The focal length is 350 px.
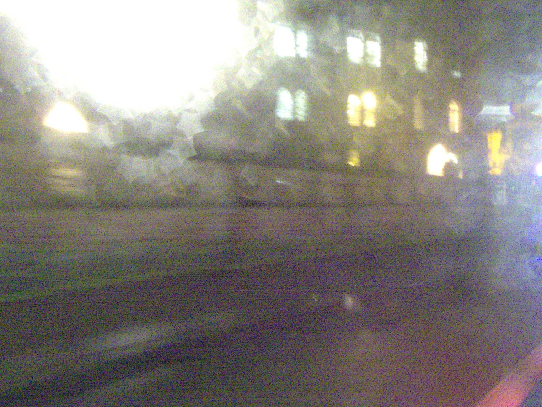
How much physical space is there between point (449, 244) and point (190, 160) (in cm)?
869

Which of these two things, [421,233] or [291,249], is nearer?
[291,249]

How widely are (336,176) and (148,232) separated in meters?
4.96

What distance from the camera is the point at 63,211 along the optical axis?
16.8ft

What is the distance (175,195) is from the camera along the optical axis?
6376mm

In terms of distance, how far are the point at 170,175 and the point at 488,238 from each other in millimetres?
12305

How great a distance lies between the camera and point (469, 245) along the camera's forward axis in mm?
11017

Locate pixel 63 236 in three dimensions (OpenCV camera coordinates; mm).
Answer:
(-3012, 463, 5112)

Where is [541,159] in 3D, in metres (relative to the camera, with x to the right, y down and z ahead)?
(28.98, -4.53, 37.85)

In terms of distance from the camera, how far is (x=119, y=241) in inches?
222

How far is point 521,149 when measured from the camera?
116 ft

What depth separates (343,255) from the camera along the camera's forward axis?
862cm

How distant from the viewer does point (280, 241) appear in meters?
7.87

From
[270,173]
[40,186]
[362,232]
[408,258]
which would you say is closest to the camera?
[40,186]

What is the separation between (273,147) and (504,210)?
18.1 metres

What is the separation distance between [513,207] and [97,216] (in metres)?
28.8

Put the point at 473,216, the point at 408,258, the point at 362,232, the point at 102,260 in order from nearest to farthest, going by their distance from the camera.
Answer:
1. the point at 102,260
2. the point at 408,258
3. the point at 362,232
4. the point at 473,216

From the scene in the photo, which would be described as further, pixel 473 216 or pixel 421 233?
pixel 473 216

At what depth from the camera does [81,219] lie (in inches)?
209

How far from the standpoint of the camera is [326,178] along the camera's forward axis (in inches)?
350

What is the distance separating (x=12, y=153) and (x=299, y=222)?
5.52 m

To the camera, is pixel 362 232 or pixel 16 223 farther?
pixel 362 232

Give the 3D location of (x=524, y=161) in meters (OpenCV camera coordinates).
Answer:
(25.48, -4.06, 35.48)
